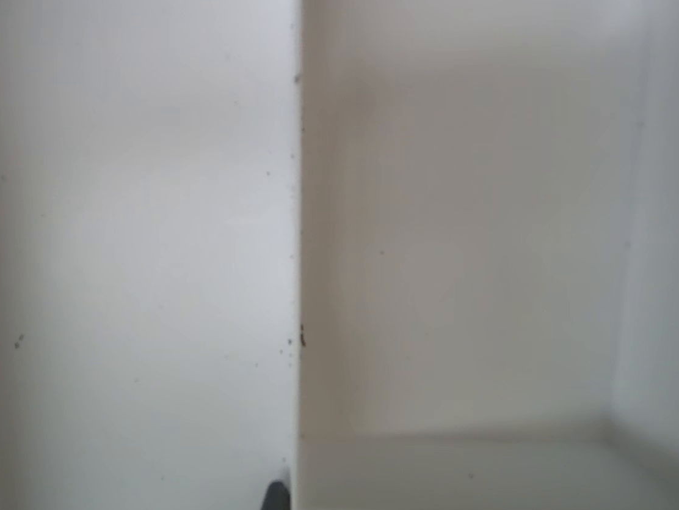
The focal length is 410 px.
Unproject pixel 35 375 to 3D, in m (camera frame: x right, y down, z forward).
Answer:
(-0.073, 0.027, 0.088)

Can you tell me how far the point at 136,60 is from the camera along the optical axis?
86mm

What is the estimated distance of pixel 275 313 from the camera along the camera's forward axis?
96 millimetres

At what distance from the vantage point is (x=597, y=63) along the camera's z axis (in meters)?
0.10

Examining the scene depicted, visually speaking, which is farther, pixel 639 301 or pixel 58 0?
pixel 639 301

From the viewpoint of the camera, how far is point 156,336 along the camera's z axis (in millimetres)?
92

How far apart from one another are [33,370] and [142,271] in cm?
3.5

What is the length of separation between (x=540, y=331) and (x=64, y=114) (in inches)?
4.73

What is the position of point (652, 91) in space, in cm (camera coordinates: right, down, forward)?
(6.8, -3.3, 10.2)

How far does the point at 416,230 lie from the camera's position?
0.324 feet

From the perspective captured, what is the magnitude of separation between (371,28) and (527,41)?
0.04 metres

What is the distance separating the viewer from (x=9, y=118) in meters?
0.08

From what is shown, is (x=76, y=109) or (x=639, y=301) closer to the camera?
(x=76, y=109)

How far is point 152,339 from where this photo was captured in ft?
0.30

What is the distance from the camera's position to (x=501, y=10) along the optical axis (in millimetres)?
97

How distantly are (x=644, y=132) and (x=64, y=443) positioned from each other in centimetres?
15.1

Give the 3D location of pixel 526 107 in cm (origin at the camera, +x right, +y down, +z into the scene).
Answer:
(4.1, -3.0, 10.0)

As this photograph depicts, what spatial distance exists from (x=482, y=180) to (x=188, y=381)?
8.2 cm

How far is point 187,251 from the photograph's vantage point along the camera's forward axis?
91 mm

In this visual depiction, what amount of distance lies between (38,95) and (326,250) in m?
0.07
